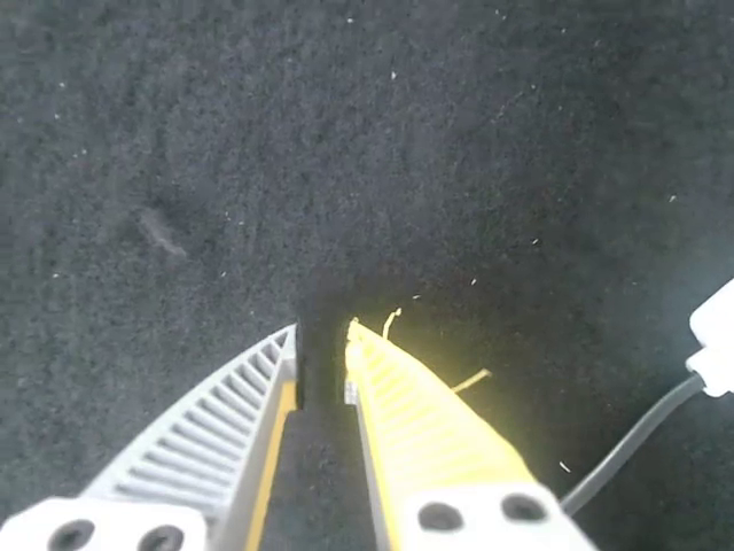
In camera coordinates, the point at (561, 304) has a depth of 14.2 centimetres.
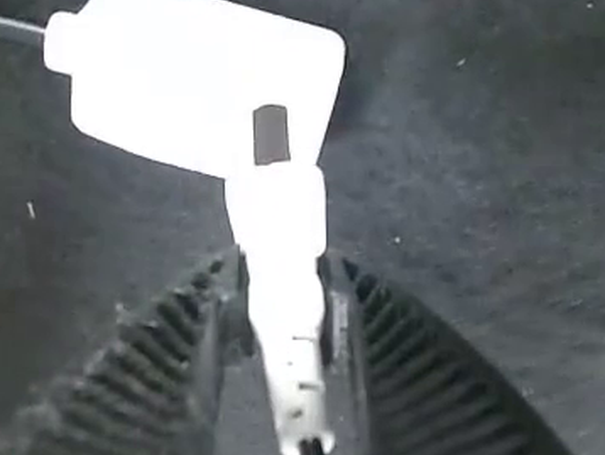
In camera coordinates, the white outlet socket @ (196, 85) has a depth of 14.0 centimetres.
